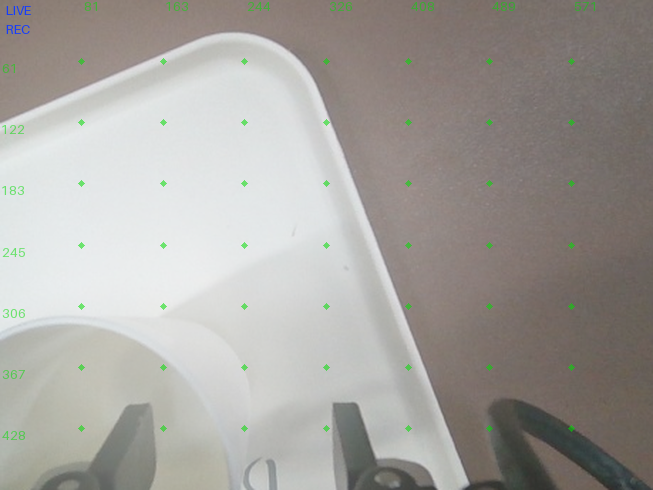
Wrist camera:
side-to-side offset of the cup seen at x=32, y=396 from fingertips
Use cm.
6 to the left

